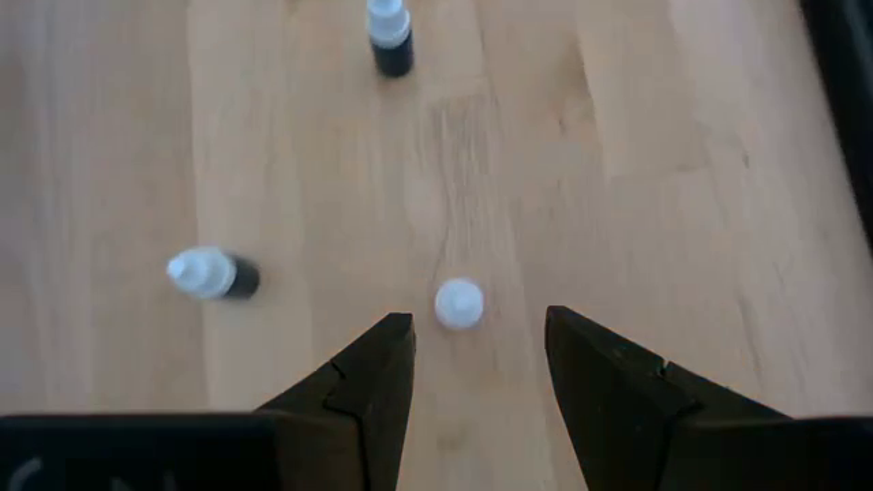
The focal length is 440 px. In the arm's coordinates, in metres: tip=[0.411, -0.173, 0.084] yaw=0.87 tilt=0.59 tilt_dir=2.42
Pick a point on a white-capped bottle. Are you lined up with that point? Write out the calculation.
White-capped bottle: pixel (460, 303)
Where the gripper would land: (462, 336)
Offset right in the picture: about -0.003 m
Offset up in the picture: about 0.011 m
Picture right, in the arm's axes = (cos(yaw), sin(yaw)) = (cos(0.87), sin(0.87)) = (0.645, 0.764)
Picture up, in the arm's axes = (-sin(yaw), cos(yaw)) = (-0.764, 0.645)
Move = offset right * picture right + offset up * picture up = -0.003 * (0.645, 0.764) + 0.011 * (-0.764, 0.645) = (-0.010, 0.005) m
New position = tip + move = (0.411, -0.173) + (-0.010, 0.005) = (0.401, -0.168) m
Length of the move = sqrt((-0.010)^2 + 0.005^2) = 0.011 m
Lined up (within 0.02 m)? 0.011 < 0.02, so yes
